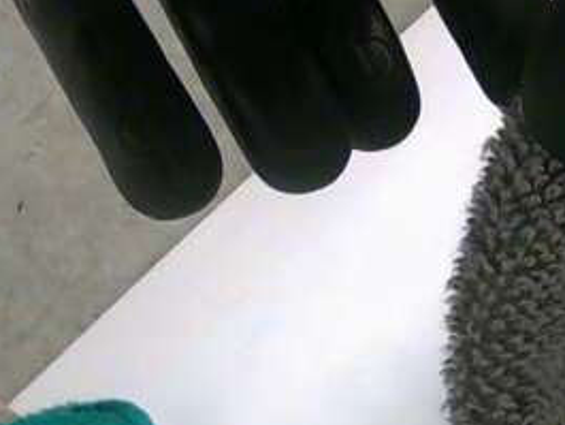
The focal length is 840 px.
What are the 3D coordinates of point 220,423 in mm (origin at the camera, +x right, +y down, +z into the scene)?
(-28, 99, 402)

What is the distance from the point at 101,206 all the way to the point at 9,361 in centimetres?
13.0

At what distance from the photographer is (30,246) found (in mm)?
631

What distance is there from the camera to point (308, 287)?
44.8cm

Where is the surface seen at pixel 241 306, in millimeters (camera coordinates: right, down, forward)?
(-22, 54, 489)

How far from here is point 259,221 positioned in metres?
0.577

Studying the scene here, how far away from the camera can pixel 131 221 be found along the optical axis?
652 millimetres

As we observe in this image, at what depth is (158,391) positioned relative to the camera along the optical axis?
18.79 inches

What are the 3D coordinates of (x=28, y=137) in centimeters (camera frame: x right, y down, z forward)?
(-17.7, -5.3, 61.7)

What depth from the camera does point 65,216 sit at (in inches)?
25.02

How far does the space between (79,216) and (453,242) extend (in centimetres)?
34.1

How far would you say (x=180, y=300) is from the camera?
56.4 cm

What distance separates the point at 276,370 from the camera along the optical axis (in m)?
0.406

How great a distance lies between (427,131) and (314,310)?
5.59 inches

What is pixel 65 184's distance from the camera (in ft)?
2.071
